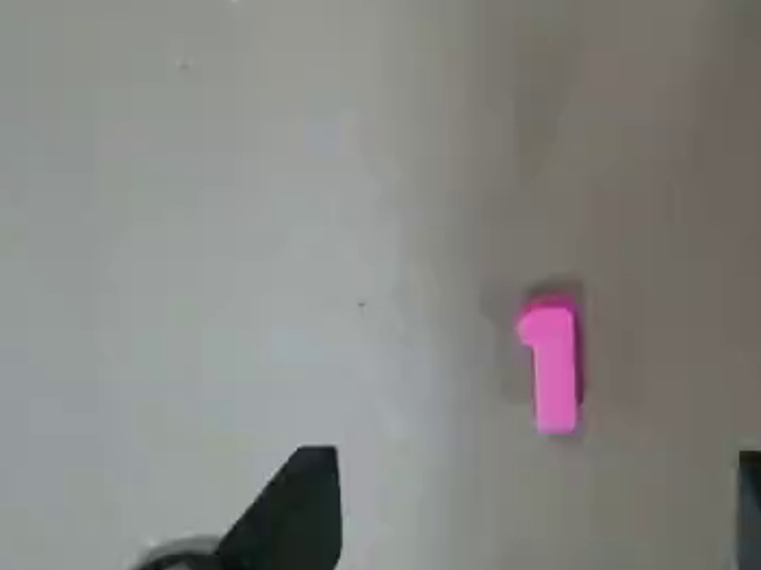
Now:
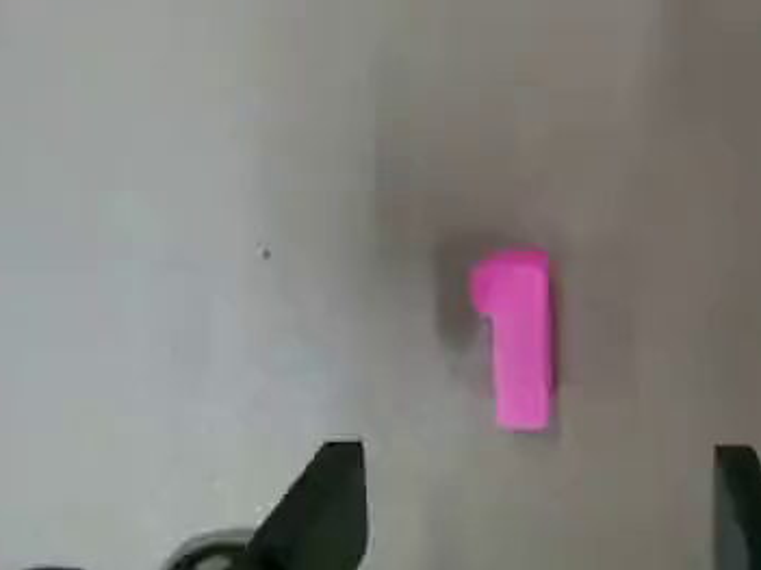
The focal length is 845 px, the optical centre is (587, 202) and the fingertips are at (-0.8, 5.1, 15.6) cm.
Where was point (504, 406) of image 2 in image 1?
[540, 415]
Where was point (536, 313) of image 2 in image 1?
[567, 341]
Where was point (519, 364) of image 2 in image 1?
[553, 381]
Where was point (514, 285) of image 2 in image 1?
[550, 321]
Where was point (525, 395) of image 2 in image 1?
[558, 406]
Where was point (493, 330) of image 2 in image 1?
[534, 356]
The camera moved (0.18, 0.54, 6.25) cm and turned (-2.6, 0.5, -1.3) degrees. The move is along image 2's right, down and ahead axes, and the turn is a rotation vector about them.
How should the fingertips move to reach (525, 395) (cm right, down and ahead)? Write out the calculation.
Match in image 1: (558, 406)
Lens distortion: small
Without the rotation = (558, 406) rotated by (2.6, -0.5, 1.3) degrees = (547, 365)
Parallax in y = 365 - 395 = -30 px
Pixels from centre = 365 - 202 = 163 px
Depth = (focal length * move down - pixels from centre * move ahead) / parallax = (845 * 0.54 - 163 * 6.25) / (-30) = (456.3 - 1018.75) / (-30) = -562.45 / (-30) = 18.7 cm
Right of the camera = (x - centre x) * depth / focal length = (525 - 587) * 18.7 / 845 = -1.4 cm
Down from the camera = (y - centre y) * depth / focal length = (395 - 202) * 18.7 / 845 = 4.3 cm
From the fingertips = (right, down, depth) - fingertips = (-1.4, 4.3, 18.7) - (-0.8, 5.1, 15.6) = (-0.6, -0.8, 3.1) cm
Would closing now pinch that exact spot? no
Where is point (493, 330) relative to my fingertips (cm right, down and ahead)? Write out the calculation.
Match in image 1: (534, 356)
Lens distortion: small
Without the rotation = (534, 356) rotated by (2.6, -0.5, 1.3) degrees = (524, 315)
Parallax in x = 524 - 493 = 31 px
Pixels from centre = 524 - 587 = -63 px
Depth = (focal length * move right - pixels from centre * move ahead) / parallax = (845 * 0.18 - (-63) * 6.25) / 31 = (152.1 - (-393.75)) / 31 = 545.85 / 31 = 17.6 cm
Right of the camera = (x - centre x) * depth / focal length = (493 - 587) * 17.6 / 845 = -2.0 cm
Down from the camera = (y - centre y) * depth / focal length = (330 - 202) * 17.6 / 845 = 2.7 cm
From the fingertips = (right, down, depth) - fingertips = (-2.0, 2.7, 17.6) - (-0.8, 5.1, 15.6) = (-1.2, -2.4, 2.0) cm
Would closing now pinch that exact spot? no
